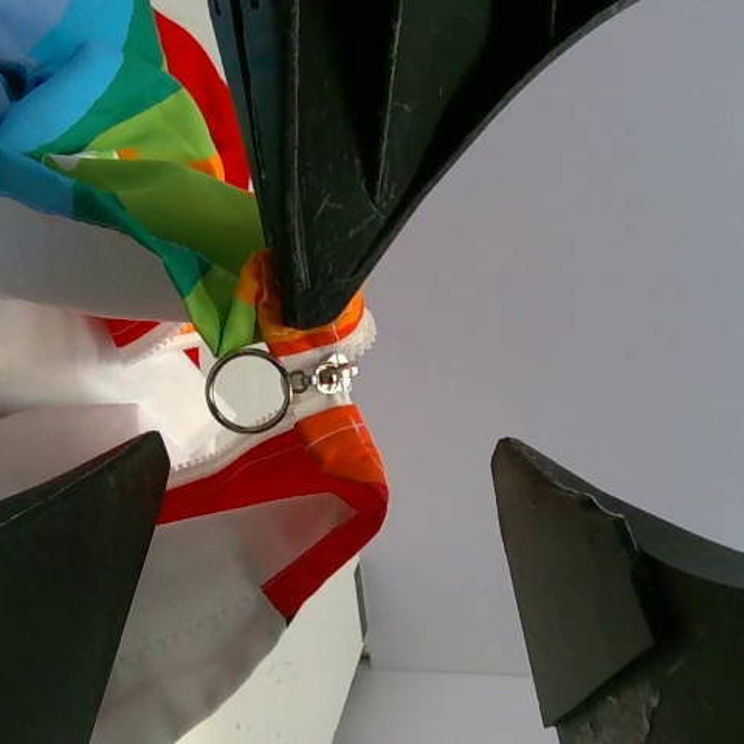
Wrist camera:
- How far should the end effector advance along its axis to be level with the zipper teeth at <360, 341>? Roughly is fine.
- 1 in
